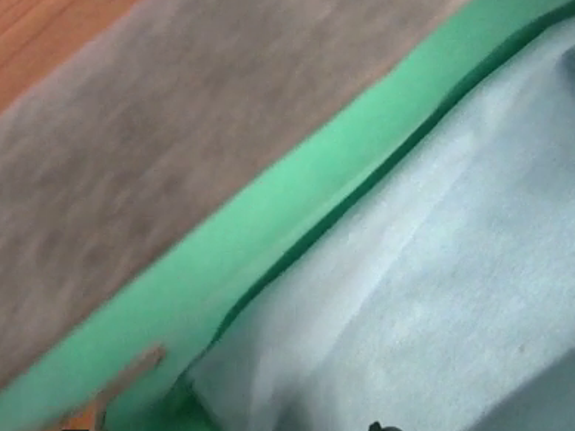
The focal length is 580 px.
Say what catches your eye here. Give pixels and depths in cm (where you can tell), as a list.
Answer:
- grey oblong case [92, 179]
- light-blue cloth [491, 297]: 11.7 cm

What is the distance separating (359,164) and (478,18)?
0.040 meters

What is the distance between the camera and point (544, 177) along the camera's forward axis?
0.405 ft

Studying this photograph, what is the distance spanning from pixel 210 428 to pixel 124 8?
0.101m

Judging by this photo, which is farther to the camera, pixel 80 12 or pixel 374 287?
pixel 80 12

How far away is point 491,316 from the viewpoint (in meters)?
0.116

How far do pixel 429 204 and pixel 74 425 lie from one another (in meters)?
0.084

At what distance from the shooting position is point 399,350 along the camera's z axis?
0.113 meters

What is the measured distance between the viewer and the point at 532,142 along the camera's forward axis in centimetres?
12.5

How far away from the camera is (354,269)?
0.114 meters

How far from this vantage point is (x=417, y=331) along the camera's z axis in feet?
0.374

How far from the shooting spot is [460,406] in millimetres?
110

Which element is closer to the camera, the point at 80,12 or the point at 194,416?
the point at 194,416

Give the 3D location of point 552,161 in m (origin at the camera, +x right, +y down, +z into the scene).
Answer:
(0.053, -0.011, 0.124)

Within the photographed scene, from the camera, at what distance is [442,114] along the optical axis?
128 mm

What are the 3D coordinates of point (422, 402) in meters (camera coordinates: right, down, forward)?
(0.025, 0.035, 0.110)

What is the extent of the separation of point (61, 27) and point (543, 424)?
136mm
